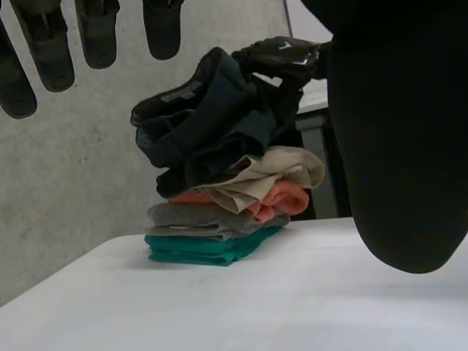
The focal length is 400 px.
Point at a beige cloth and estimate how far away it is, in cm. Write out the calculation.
Pixel: (249, 181)
Endpoints: (253, 156), (266, 195)
Apparent span = √((266 − 253)² + (195 − 156)²) = 41 px
Actual span ≈ 6.4 cm
Distance = focal length × actual span / apparent span = 400 × 6.4 / 41 = 62.4 cm
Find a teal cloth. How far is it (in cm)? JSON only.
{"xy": [168, 249], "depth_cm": 71.5}
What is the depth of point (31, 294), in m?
0.768
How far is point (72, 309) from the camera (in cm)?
63.9
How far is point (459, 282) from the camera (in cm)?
42.9
